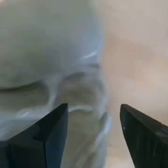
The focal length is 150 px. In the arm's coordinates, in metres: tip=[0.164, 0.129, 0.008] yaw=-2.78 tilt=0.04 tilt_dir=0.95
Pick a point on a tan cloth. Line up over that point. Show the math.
Tan cloth: at (17, 60)
Where the gripper would land: (96, 100)
Gap right in the picture ≈ -0.059 m
Gap up in the picture ≈ 0.032 m
Picture right, in the arm's axes = (cos(yaw), sin(yaw)) = (cos(-2.78), sin(-2.78)) = (-0.935, -0.354)
Picture up, in the arm's axes = (-sin(yaw), cos(yaw)) = (0.354, -0.935)
Move = gap right × picture right + gap up × picture up = -0.059 × (-0.935, -0.354) + 0.032 × (0.354, -0.935) = (0.066, -0.009) m
New position = tip + move = (0.164, 0.129) + (0.066, -0.009) = (0.230, 0.120) m
Length of the move = √(0.066² + (-0.009)²) = 0.067 m
Lined up before moving (within 0.02 m)? 0.067 ≥ 0.02, so no
